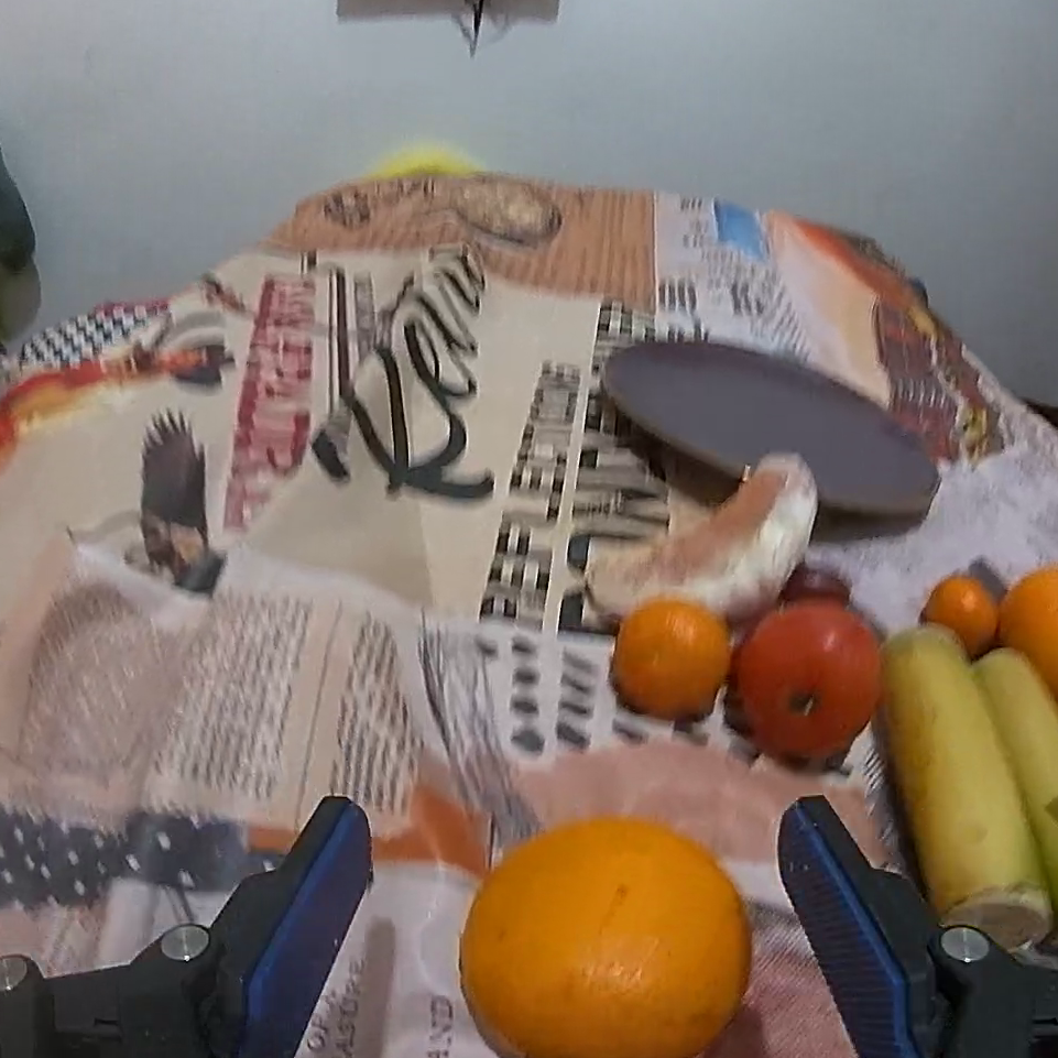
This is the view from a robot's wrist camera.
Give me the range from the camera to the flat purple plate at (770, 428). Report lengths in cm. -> Roughly 35.5 centimetres
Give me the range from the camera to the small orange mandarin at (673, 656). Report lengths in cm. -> Roughly 20.4 centimetres
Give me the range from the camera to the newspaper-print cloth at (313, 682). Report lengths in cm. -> Roughly 19.7 centimetres
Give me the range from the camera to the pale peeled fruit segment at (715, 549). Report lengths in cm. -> Roughly 24.4 centimetres
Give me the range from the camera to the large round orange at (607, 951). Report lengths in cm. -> Roughly 11.6 centimetres
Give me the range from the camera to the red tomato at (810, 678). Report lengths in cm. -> Roughly 19.2 centimetres
